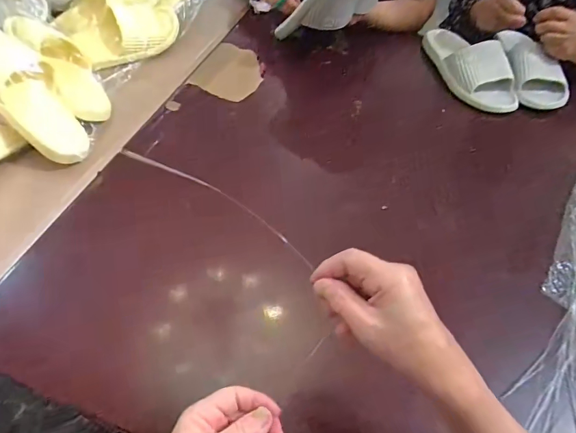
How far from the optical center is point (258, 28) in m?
0.993

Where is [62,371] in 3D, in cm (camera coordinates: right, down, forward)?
(-64.2, 44.1, 112.7)

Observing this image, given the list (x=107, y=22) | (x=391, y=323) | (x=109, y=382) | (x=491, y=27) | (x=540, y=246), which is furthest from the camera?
(x=109, y=382)

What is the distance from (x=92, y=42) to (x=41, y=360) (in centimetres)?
87.5

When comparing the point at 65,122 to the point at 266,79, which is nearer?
the point at 65,122

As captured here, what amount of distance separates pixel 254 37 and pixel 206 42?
12.0 cm

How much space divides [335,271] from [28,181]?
58.2 cm

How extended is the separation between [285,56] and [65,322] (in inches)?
36.89

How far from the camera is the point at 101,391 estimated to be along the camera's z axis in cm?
115.6

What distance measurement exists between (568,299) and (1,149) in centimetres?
86.8

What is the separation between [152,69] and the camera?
84.8 cm

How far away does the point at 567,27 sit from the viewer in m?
0.754

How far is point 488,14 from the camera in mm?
901

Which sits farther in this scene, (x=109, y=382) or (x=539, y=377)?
(x=109, y=382)

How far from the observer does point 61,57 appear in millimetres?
693

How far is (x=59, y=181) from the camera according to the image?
662mm

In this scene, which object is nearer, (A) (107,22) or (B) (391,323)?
(B) (391,323)

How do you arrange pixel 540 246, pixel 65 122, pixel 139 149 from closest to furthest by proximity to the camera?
pixel 540 246
pixel 65 122
pixel 139 149

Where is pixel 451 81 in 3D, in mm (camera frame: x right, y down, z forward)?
(341, -280, 824)

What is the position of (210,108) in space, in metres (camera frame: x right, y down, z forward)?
(-0.156, -0.217, 0.796)

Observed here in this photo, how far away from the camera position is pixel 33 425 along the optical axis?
1.070 metres

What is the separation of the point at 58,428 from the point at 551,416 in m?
1.175

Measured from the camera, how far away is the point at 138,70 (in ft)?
2.715
